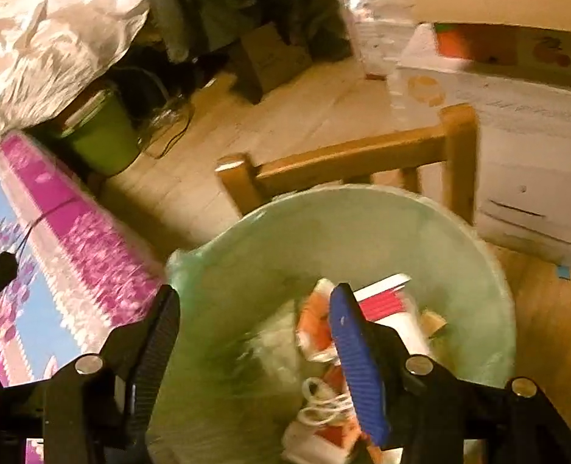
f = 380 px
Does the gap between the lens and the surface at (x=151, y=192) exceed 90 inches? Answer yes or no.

no

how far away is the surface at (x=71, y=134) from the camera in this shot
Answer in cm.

120.2

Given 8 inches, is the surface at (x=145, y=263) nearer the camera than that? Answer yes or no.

no

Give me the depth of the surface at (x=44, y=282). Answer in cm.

37.6

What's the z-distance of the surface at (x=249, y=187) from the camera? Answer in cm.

35.9

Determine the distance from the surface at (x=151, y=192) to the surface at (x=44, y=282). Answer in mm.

948

